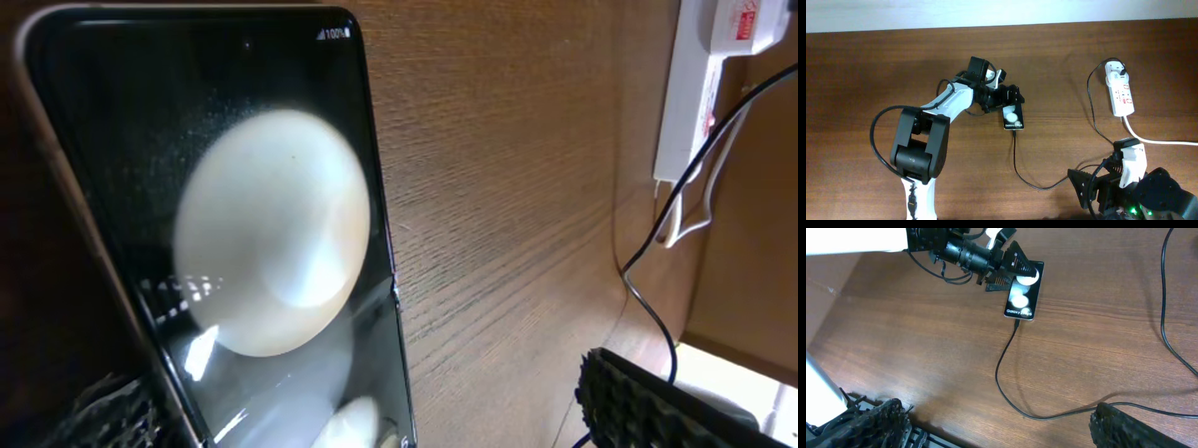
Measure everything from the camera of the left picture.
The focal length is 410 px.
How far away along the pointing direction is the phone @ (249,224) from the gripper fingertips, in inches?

Around 0.3 in to go.

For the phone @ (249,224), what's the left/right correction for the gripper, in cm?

It comes to 3.2 cm left.

